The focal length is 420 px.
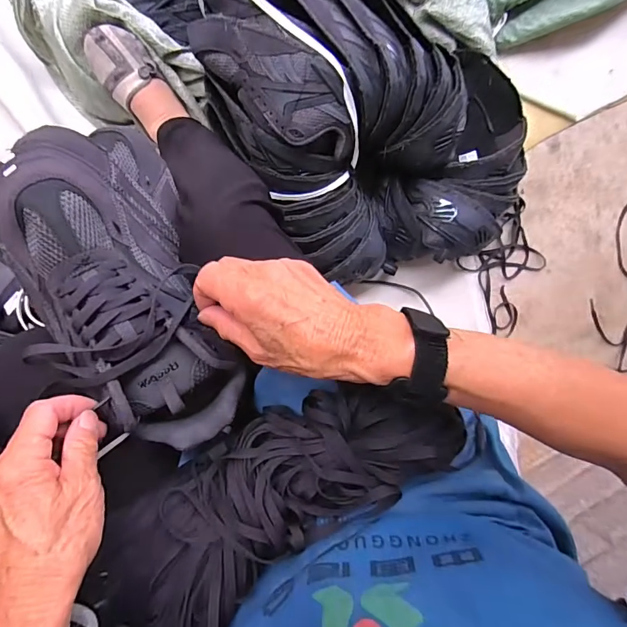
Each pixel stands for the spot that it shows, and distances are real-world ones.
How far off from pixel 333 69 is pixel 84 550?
1.739 feet

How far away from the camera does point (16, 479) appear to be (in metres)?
0.223

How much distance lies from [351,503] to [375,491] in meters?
0.024

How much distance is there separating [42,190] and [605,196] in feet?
3.268

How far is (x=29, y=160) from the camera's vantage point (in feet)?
0.958

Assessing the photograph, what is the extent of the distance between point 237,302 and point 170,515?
0.194m

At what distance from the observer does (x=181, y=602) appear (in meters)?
0.305

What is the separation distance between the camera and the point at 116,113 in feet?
2.095

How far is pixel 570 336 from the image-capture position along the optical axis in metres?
0.867

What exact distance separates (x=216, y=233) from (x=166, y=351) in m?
0.109

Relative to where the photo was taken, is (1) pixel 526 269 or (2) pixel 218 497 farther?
(1) pixel 526 269

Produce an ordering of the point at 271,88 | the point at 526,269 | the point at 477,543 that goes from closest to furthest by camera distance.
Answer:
the point at 477,543
the point at 271,88
the point at 526,269

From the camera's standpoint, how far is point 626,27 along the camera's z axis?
89.3cm

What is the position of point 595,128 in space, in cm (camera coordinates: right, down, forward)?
(56.4, -37.5, 90.0)

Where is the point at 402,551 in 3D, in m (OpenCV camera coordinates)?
(0.058, 0.160, 0.295)

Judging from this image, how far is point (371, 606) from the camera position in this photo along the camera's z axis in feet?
0.791

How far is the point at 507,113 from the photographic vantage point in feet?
2.263

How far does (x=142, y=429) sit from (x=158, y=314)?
0.108m

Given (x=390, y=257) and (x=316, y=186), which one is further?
(x=390, y=257)

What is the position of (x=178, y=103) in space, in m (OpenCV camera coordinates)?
(-0.205, -0.317, 0.614)

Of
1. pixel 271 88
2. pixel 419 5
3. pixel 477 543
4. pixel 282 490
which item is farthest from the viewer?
pixel 419 5

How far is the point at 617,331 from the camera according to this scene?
0.889 meters

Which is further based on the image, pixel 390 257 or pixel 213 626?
pixel 390 257
